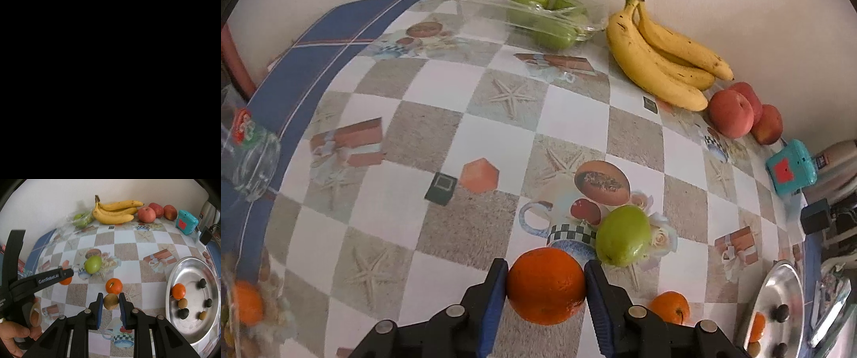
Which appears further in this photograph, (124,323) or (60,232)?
(60,232)

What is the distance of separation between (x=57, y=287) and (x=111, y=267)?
186 millimetres

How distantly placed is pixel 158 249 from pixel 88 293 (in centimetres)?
22.9

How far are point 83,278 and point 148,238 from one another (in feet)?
0.770

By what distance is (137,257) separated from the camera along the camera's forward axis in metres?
0.217

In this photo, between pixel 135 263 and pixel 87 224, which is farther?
pixel 87 224

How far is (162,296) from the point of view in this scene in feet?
0.539

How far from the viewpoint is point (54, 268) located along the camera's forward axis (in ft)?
0.884

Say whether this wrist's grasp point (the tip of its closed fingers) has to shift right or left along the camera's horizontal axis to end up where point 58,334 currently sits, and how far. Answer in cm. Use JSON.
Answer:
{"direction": "left", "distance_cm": 3.9}

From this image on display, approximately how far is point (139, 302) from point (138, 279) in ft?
0.178

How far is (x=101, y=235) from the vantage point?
10.95 inches

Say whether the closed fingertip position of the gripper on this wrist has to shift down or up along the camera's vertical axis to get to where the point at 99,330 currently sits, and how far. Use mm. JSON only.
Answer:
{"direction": "down", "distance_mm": 94}

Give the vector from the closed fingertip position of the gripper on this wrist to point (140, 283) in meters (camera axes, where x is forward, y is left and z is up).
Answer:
(0.060, -0.071, 0.012)

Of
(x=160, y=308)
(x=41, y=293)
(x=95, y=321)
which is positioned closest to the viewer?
(x=95, y=321)

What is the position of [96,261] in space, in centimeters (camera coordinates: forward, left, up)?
(20.3, 3.3, 2.8)

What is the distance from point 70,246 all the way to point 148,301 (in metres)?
0.315

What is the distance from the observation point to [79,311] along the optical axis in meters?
0.190

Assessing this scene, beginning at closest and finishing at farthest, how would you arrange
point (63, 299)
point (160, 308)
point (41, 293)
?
point (160, 308) → point (63, 299) → point (41, 293)

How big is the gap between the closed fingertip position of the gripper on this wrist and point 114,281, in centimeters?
5.1

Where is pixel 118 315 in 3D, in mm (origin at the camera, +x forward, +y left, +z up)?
(170, -20, -92)

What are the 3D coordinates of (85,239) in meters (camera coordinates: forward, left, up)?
(0.288, 0.092, 0.127)

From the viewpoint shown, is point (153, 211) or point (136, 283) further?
point (153, 211)

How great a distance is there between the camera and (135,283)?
7.56 inches

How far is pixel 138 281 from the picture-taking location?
0.192 m

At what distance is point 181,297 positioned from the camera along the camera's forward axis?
0.428ft

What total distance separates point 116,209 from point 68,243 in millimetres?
250

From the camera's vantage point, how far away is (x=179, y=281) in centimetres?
16.3
